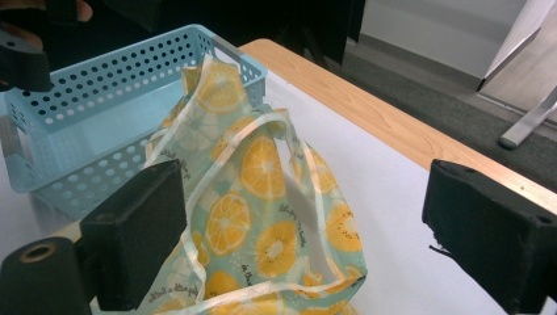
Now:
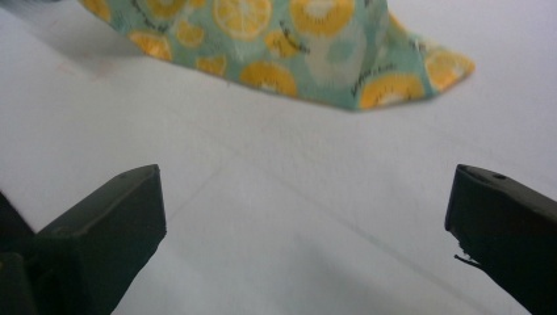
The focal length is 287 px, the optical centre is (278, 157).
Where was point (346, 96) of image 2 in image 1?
out of view
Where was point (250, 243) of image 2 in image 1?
out of view
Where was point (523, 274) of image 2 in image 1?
on the gripper
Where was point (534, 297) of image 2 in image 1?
on the gripper
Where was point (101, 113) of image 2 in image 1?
out of view
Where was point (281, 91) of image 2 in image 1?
out of view
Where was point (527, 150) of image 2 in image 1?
out of view
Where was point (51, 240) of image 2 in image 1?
on the gripper
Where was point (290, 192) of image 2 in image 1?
out of view
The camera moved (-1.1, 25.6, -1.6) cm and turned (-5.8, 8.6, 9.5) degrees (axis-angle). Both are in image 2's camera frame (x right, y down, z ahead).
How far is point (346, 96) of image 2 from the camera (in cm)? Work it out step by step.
Same point in image 1: out of view, so can't triangulate
Estimated depth ≈ 20.5 cm
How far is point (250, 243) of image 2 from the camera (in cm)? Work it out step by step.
Same point in image 1: out of view, so can't triangulate
Estimated depth ≈ 15.4 cm
